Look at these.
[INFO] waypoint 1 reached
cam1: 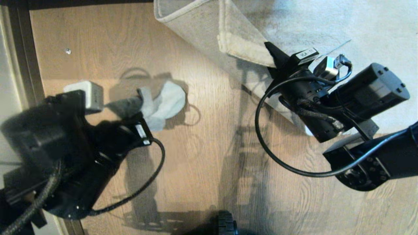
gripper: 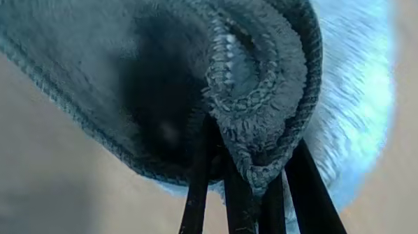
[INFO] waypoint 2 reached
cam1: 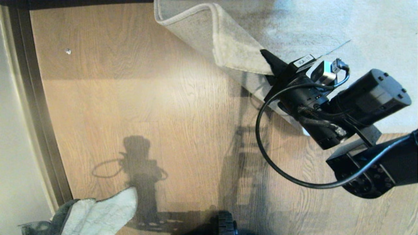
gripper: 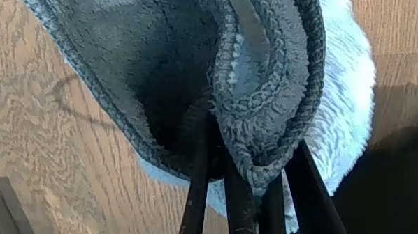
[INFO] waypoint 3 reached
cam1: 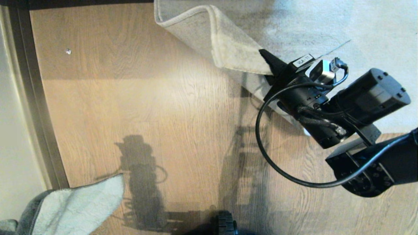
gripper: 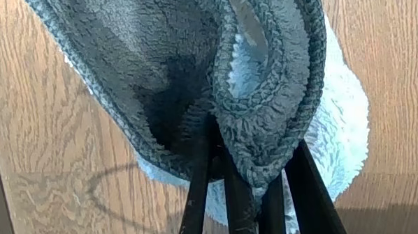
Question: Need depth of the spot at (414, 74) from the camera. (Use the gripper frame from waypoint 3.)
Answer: 18.6 inches

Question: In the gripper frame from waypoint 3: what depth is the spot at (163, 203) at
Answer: 21.0 inches

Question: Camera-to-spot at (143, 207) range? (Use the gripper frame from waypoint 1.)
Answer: 13.3 inches

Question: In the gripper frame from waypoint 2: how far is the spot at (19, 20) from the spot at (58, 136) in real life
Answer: 5.7 inches

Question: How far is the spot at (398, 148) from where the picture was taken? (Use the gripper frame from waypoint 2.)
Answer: 22.6 inches

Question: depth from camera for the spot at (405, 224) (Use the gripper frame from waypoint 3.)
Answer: 21.3 inches

